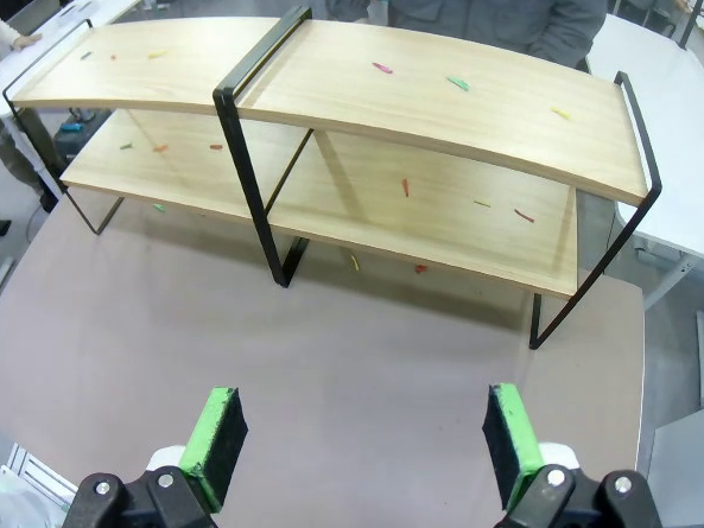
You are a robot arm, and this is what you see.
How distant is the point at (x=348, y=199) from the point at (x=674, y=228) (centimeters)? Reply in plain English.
Measured in 3D, the distance from the point at (x=674, y=228) to the point at (x=348, y=199) is 69.5 cm.
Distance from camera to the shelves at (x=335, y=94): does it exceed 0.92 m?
No.
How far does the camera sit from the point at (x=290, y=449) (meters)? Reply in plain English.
The camera sees the point at (x=290, y=449) at a depth of 0.537 m.
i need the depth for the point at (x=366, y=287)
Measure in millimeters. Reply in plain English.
The point at (x=366, y=287) has a depth from the camera of 663 mm.
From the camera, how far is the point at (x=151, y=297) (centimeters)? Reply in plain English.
In camera coordinates, the point at (x=151, y=297) has a depth of 66.5 cm.
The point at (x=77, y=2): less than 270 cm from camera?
Yes.
